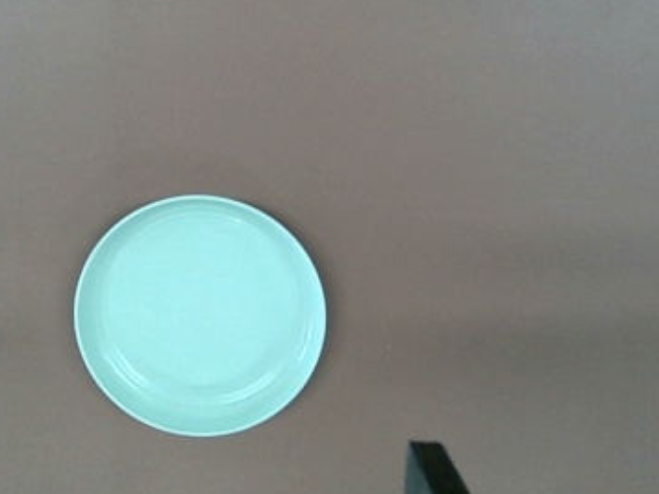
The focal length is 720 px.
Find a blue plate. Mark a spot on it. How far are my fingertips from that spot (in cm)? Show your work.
Where the fingertips would meet: pixel (201, 457), depth ≈ 16.4 cm
Blue plate: pixel (200, 304), depth ≈ 58.2 cm
Forward = object depth - fingertip depth = 58.2 - 16.4 = 41.8 cm
Right of the fingertips ≈ -2.8 cm
Down from the fingertips ≈ 2.7 cm
Distance = √(forward² + right² + down²) = √(41.8² + (-2.8)² + 2.7²) = 42.0 cm
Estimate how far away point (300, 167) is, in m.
0.566
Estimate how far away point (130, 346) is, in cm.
58.9
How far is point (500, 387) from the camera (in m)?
0.590
